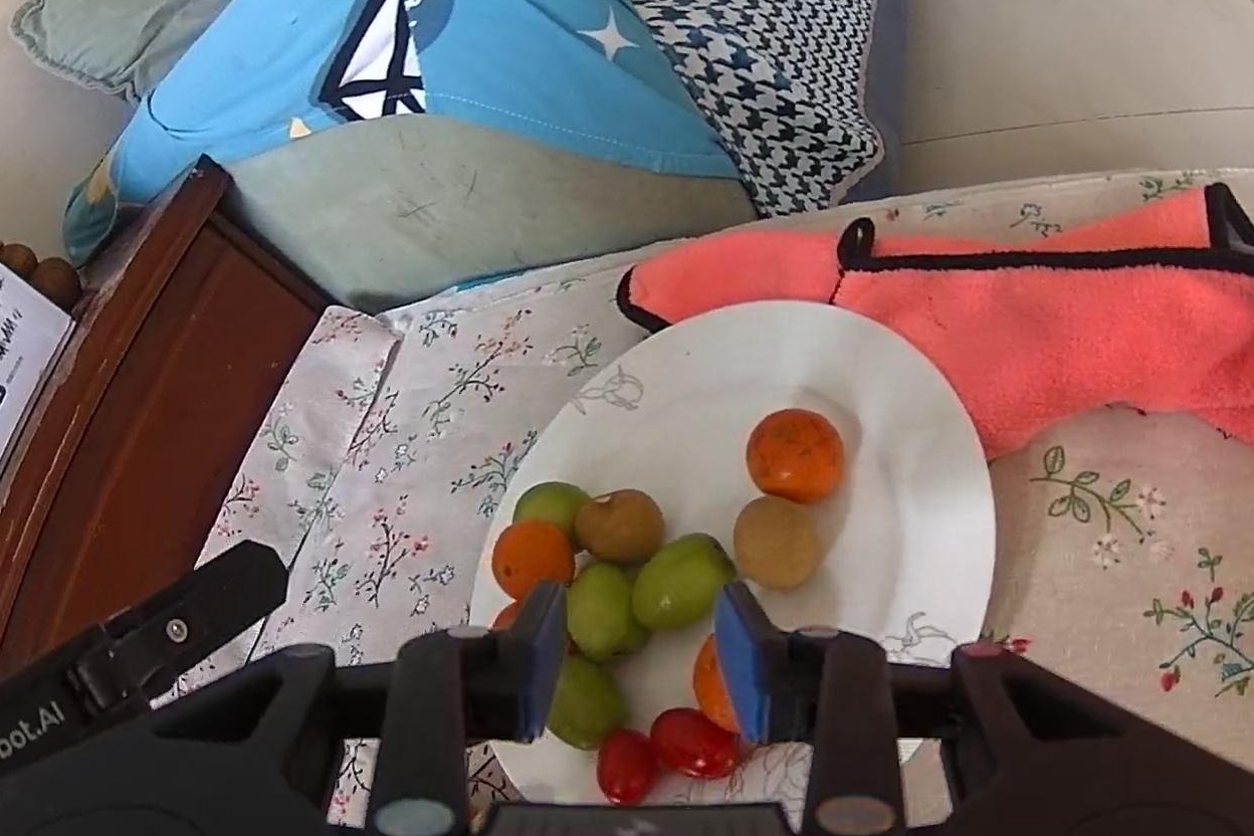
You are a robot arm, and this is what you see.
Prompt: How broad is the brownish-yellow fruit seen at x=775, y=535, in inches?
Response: approx. 1.0 in

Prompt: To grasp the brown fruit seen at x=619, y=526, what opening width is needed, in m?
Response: approx. 0.031 m

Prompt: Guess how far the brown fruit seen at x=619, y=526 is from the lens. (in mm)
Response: approx. 258 mm

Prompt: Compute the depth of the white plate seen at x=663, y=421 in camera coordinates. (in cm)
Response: approx. 29.7 cm

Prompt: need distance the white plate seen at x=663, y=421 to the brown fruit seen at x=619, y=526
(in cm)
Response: approx. 5.6 cm

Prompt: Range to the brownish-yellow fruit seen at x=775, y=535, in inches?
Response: approx. 8.7 in

